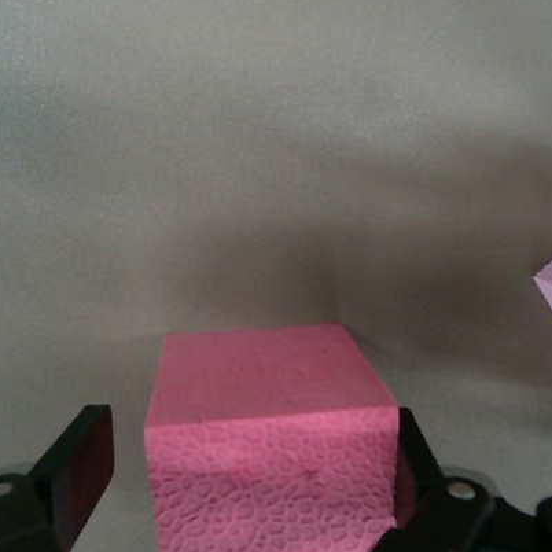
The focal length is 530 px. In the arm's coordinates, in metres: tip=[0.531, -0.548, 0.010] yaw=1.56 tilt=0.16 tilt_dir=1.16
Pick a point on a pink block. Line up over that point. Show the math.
Pink block: at (271, 424)
Where the gripper would land: (247, 443)
Error right in the picture ≈ 0.003 m
Error up in the picture ≈ 0.027 m
Picture right, in the arm's axes = (cos(yaw), sin(yaw)) = (cos(1.56), sin(1.56)) = (0.011, 1.000)
Picture up, in the arm's axes = (-sin(yaw), cos(yaw)) = (-1.000, 0.011)
Move = error right · picture right + error up · picture up = 0.003 · (0.011, 1.000) + 0.027 · (-1.000, 0.011) = (-0.027, 0.003) m
Target = tip + move = (0.531, -0.548) + (-0.027, 0.003) = (0.504, -0.545) m
Length of the move = √((-0.027)² + 0.003²) = 0.027 m
Lined up before the move (within 0.02 m)? 0.027 ≥ 0.02, so no
